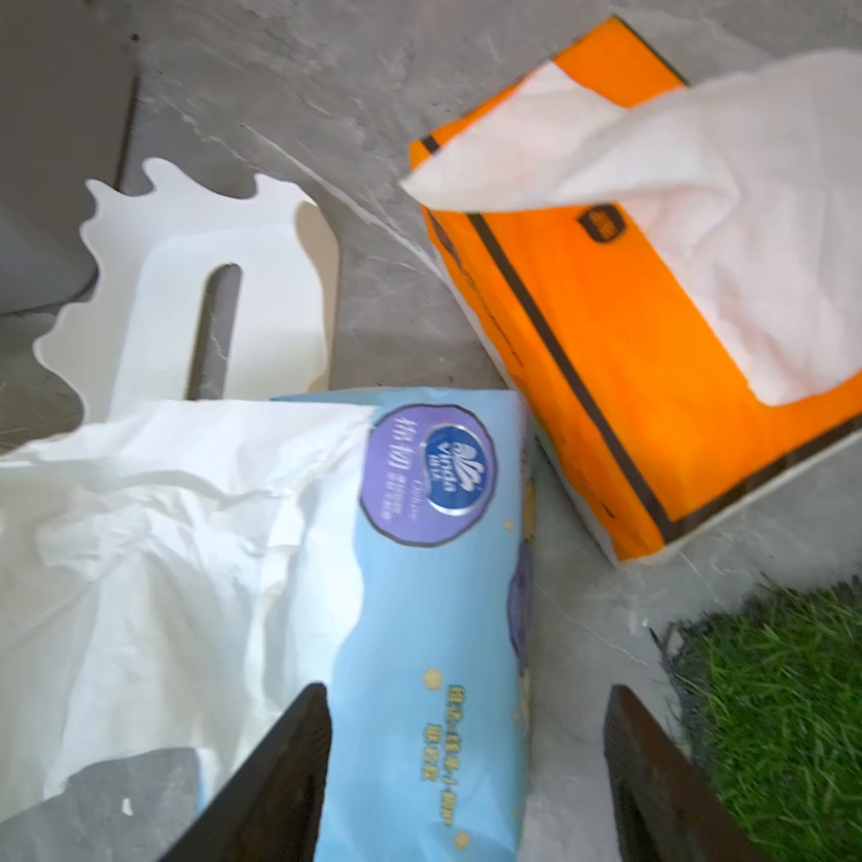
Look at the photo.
> From what the wrist cam shows, up or down to be dead-on the tissue box near (660, 435)?
up
> Tell me the along-axis distance from the gripper's tips to the tissue box near (660, 435). [centimetres] A rough figure will do. Don't use digits.
five centimetres
> How far is the tissue box near (660, 435) laterally from where the fingertips are (centimetres)? A rough figure will do. Don't use digits.
five centimetres right
